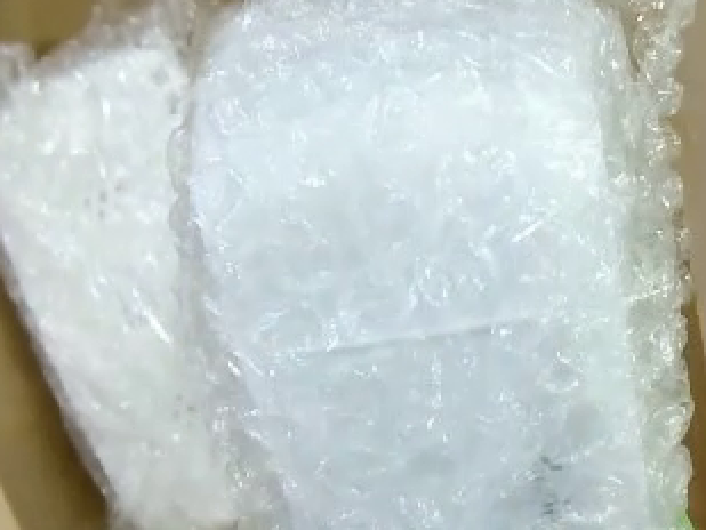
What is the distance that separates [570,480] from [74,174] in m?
0.171

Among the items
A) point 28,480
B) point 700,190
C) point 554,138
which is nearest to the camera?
point 554,138

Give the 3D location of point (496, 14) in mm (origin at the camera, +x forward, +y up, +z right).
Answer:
(94, 30, 16)

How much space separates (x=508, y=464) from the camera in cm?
9.6

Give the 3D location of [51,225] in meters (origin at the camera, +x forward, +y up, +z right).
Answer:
(0.224, 0.011, -0.085)

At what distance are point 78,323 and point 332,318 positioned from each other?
0.152m

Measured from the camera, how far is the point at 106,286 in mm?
226

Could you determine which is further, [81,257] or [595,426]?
[81,257]

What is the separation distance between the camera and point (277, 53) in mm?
97

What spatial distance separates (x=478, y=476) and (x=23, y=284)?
172mm

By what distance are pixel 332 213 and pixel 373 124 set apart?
11 millimetres

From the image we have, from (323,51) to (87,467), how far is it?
0.183m

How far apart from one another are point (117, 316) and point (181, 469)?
47mm

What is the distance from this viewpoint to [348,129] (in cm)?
9.3

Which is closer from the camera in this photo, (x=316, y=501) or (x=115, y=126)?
(x=316, y=501)

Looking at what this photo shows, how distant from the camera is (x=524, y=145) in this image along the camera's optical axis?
0.295ft

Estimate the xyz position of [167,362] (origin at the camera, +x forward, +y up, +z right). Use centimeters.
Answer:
(22.8, -2.7, -5.2)

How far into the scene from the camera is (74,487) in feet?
0.776

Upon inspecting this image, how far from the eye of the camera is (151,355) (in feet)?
0.748

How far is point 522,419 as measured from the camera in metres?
0.095

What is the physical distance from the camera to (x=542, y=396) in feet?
0.310

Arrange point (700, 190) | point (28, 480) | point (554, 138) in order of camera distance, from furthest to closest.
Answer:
1. point (700, 190)
2. point (28, 480)
3. point (554, 138)

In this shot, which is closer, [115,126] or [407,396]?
[407,396]
